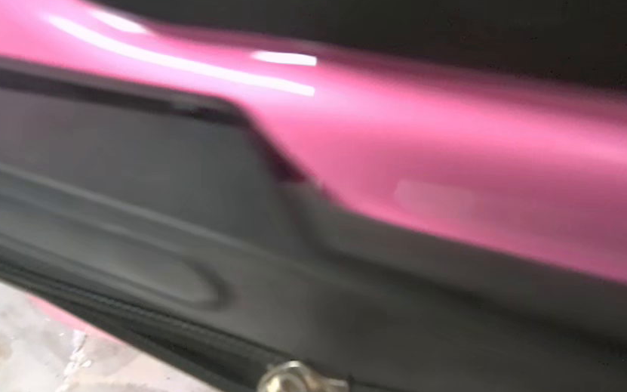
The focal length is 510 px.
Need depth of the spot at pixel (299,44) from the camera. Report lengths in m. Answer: 0.052 m.
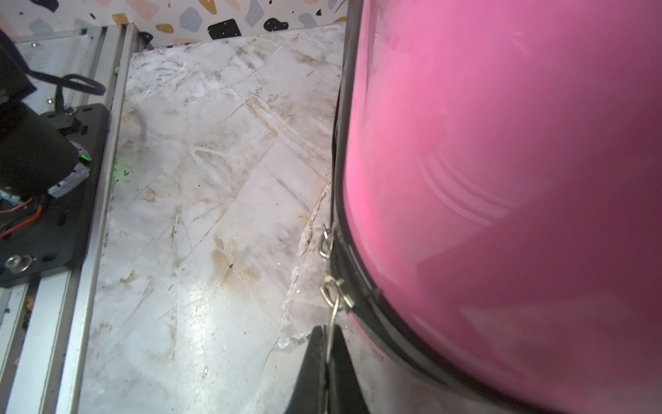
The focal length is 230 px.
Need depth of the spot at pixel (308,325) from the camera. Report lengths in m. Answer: 0.180 m.
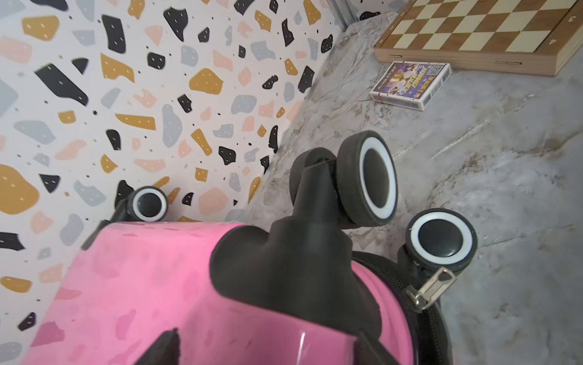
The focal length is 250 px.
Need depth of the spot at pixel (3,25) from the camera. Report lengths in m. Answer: 0.283 m.
